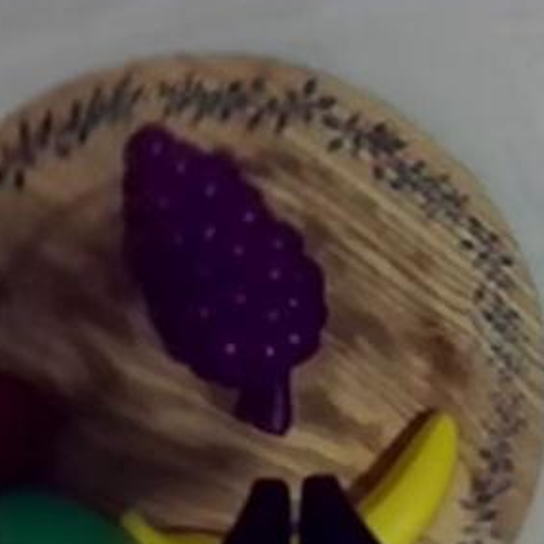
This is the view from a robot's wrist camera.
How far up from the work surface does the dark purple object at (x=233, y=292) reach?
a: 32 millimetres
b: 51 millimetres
b
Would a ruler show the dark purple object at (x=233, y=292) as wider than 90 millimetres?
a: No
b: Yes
a
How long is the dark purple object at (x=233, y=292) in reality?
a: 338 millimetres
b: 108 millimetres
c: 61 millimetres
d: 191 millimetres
b
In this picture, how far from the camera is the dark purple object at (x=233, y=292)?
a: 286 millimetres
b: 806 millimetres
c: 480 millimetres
a
